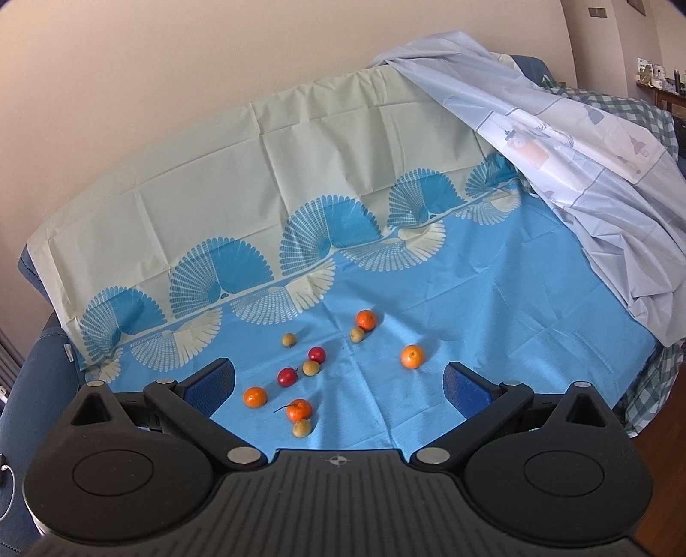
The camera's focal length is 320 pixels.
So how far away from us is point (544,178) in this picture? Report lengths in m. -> 0.658 meters.
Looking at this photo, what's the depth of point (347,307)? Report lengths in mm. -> 637 millimeters.
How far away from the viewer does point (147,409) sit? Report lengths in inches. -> 3.0 inches.
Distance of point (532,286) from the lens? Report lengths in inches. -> 21.2 inches.
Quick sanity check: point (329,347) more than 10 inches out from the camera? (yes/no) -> Yes.
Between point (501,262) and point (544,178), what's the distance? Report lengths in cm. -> 29.8 centimeters.
